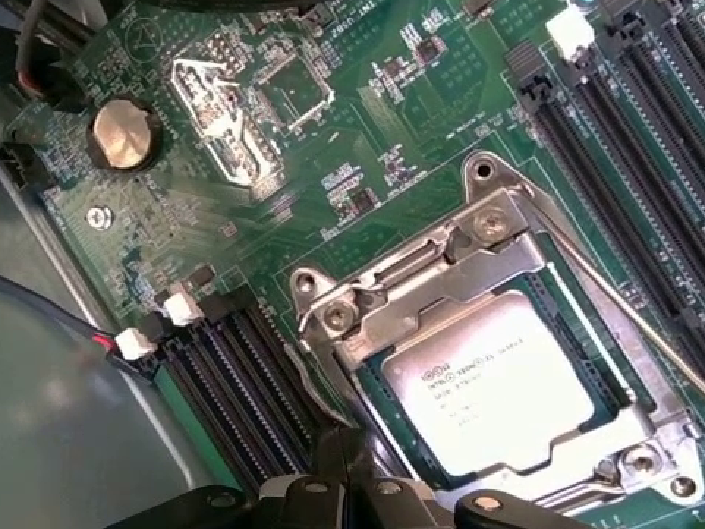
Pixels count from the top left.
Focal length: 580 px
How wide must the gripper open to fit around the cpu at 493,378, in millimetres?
42 millimetres
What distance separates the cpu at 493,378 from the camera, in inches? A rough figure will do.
6 inches
